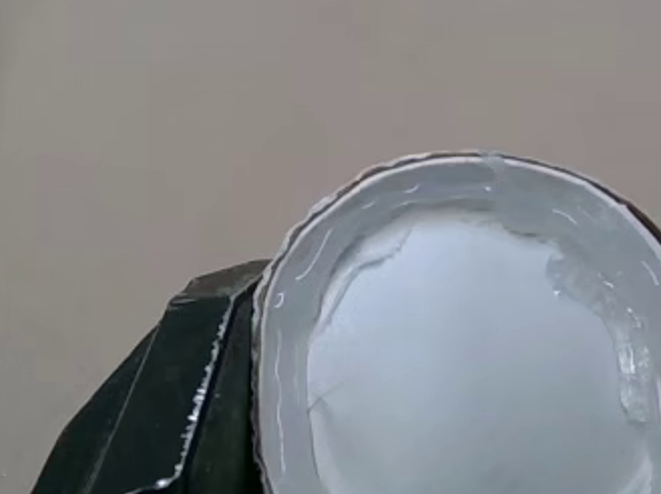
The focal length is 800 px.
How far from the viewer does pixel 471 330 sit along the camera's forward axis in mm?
80

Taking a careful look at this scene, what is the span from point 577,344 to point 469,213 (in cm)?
1.8

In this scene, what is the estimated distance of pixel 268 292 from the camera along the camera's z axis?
81 mm

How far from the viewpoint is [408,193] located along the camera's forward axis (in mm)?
86

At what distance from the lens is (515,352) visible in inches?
3.08

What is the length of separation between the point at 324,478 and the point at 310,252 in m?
0.023

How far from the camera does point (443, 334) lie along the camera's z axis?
8.0 cm

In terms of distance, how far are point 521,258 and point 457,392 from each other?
16mm

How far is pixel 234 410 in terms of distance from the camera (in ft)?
0.239

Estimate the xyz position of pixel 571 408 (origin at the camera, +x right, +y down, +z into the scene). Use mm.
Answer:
(23, 16, 75)

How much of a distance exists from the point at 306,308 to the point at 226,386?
1.4 centimetres

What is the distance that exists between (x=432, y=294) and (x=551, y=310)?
0.040ft

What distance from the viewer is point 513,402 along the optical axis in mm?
76

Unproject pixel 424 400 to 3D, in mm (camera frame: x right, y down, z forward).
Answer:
(9, 15, 77)

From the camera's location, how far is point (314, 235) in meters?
0.084

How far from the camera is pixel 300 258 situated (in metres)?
0.083

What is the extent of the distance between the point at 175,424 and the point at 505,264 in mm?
38

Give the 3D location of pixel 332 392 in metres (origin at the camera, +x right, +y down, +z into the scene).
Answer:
(0.000, 0.014, 0.078)
